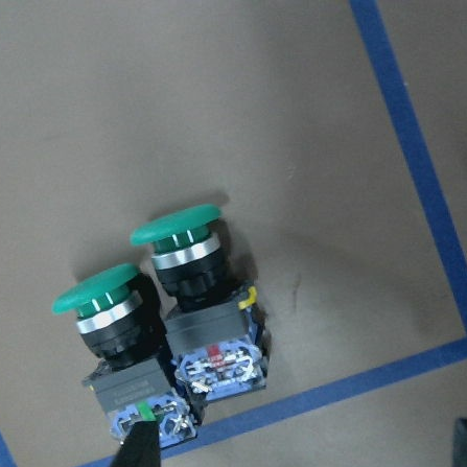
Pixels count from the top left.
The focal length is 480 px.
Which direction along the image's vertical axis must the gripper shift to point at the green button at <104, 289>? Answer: up
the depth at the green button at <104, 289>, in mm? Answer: 193
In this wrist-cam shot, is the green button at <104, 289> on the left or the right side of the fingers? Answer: left
